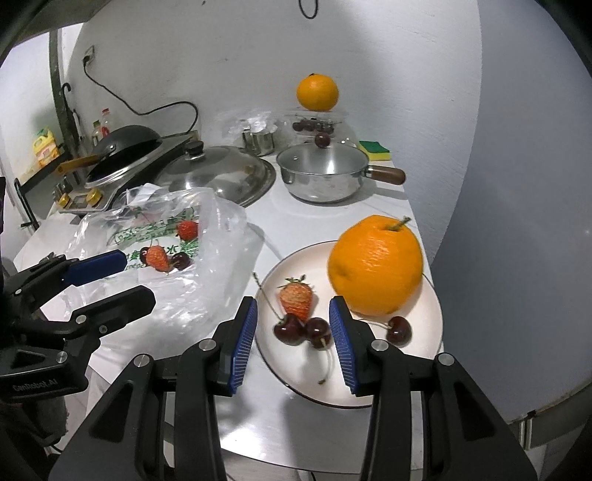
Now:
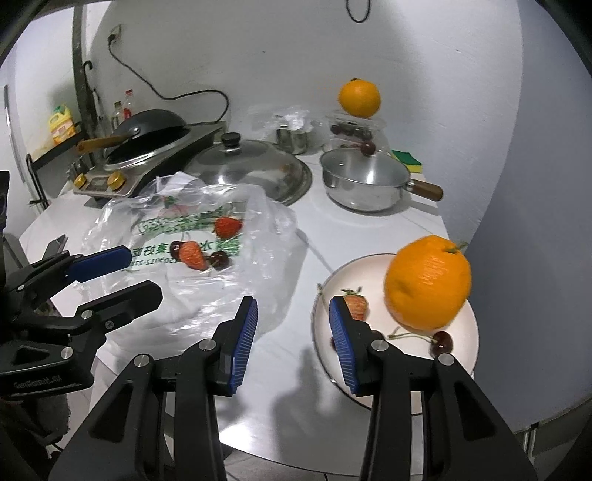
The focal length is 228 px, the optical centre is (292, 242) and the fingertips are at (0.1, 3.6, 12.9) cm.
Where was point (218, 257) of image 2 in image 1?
[178, 258]
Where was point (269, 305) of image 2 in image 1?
[223, 298]
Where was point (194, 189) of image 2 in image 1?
[157, 198]
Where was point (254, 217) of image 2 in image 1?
[207, 217]
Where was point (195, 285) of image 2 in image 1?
[160, 285]
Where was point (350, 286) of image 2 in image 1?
[295, 275]
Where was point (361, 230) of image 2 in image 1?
[320, 221]
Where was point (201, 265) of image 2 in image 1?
[164, 266]
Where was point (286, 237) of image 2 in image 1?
[235, 234]
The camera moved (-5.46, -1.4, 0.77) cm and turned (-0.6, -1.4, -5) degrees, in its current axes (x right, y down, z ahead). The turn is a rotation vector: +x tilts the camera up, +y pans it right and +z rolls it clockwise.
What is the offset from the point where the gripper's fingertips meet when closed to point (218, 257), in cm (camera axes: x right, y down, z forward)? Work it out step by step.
Match in image 1: (178, 258)
Lens distortion: too large to triangulate
Estimated depth: about 28.1 cm
Right of the camera: about -9.5 cm
Down from the camera: about 1.9 cm
From the fingertips = (right, down, depth) - fingertips = (-9.5, 1.9, 28.1) - (0.1, 3.6, 12.9) = (-9.6, -1.7, 15.2) cm
Between the fingers? no
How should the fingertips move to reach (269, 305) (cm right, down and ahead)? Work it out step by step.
Match in image 1: (223, 298)
Lens distortion: too large to triangulate
Estimated depth: about 23.6 cm
Right of the camera: about -2.4 cm
Down from the camera: about 6.8 cm
From the fingertips = (right, down, depth) - fingertips = (-2.4, 6.8, 23.6) - (0.1, 3.6, 12.9) = (-2.5, 3.2, 10.7) cm
Between the fingers? no
